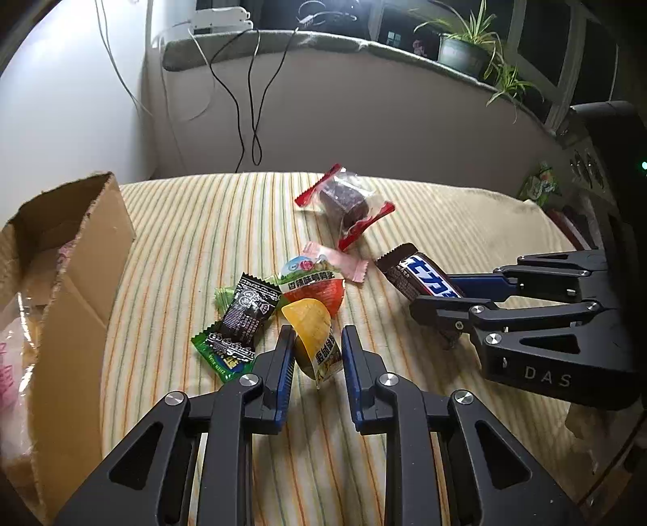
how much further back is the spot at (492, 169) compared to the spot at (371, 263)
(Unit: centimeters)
~41.4 cm

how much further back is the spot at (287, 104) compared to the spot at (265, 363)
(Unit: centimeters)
~35.8 cm

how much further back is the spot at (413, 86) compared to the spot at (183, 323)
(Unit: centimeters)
~29.0 cm

